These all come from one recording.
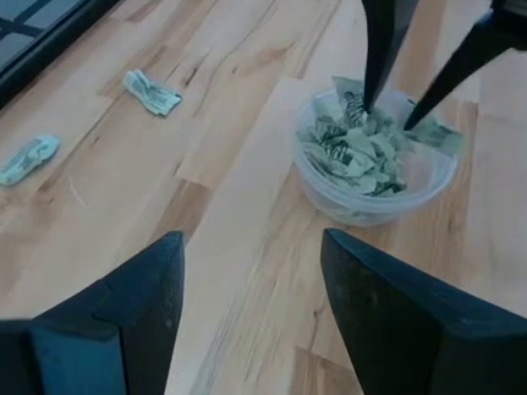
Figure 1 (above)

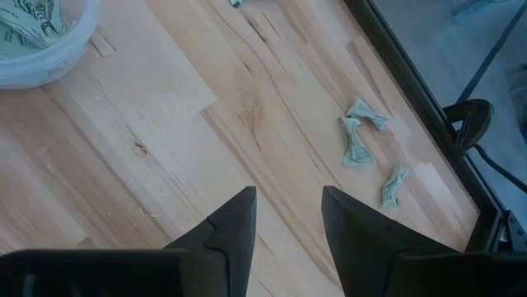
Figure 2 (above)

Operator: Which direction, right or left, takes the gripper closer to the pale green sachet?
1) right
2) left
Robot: 1
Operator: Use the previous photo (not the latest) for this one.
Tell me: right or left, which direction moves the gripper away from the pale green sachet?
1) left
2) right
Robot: 2
